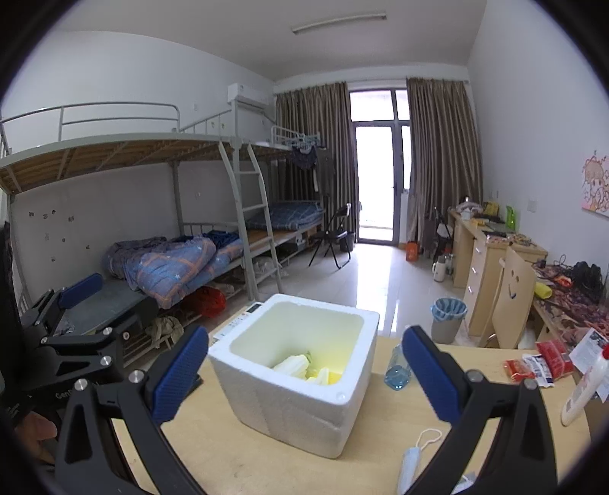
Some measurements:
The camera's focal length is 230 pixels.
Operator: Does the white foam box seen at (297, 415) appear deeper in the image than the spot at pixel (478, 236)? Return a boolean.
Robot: false
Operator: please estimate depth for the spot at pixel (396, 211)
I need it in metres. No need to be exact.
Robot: 3.4 m
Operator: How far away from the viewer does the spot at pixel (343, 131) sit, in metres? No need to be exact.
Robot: 3.3 m
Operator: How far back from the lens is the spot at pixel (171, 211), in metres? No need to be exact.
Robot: 2.3 m
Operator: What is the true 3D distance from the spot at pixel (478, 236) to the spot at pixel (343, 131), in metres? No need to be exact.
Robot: 2.7 m
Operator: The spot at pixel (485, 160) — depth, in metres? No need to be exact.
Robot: 2.2 m
